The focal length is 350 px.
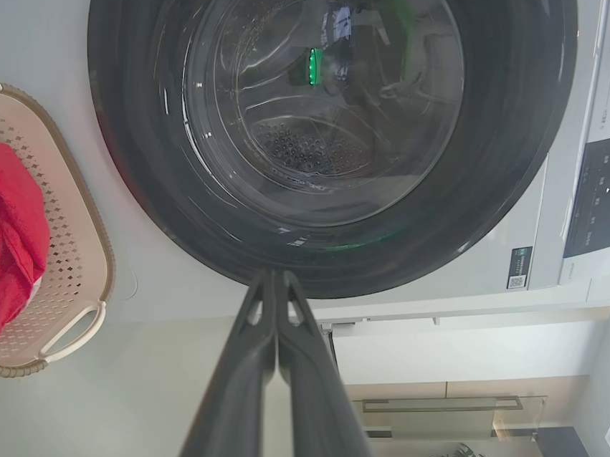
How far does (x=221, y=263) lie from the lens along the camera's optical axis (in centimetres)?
45.2

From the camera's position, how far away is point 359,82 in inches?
16.65

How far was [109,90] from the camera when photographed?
0.365 metres

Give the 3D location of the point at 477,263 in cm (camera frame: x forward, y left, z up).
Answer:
(49.0, -23.1, -4.8)

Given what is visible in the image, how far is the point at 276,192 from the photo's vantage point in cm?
46.2

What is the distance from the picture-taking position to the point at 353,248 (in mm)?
454

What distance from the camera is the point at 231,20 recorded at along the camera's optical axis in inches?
15.57

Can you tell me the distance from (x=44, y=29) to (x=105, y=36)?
3.97 inches

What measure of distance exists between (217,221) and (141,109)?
15.5 cm

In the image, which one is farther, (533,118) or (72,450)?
(72,450)

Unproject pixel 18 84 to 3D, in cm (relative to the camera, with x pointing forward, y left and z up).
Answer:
(38.9, 34.8, 17.8)

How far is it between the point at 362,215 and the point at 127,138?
29.6 centimetres

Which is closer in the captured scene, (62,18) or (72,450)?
(62,18)

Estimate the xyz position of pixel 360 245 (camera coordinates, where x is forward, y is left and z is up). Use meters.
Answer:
(0.453, -0.071, -0.022)

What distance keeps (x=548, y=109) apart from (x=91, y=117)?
0.496m

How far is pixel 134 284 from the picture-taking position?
1.727 ft

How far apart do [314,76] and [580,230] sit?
38.6 centimetres

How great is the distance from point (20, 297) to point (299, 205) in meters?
0.349

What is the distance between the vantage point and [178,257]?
49.9 centimetres

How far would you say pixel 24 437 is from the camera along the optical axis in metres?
0.449
